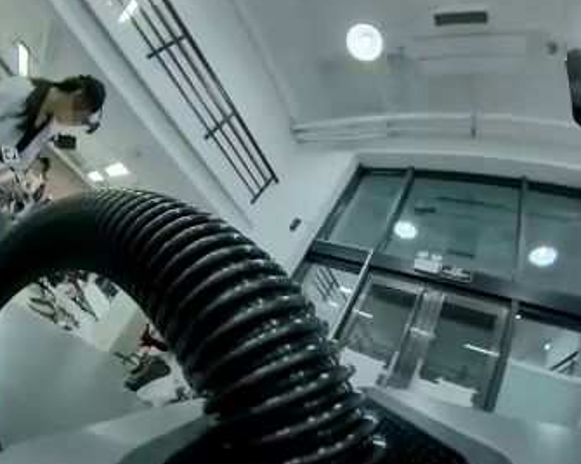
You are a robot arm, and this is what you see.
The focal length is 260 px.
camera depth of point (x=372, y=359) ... 238 cm
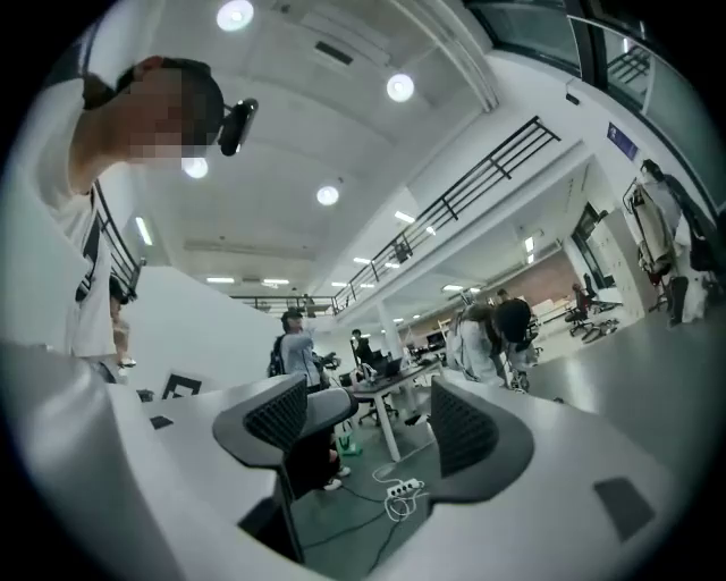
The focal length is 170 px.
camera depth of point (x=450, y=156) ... 306 cm
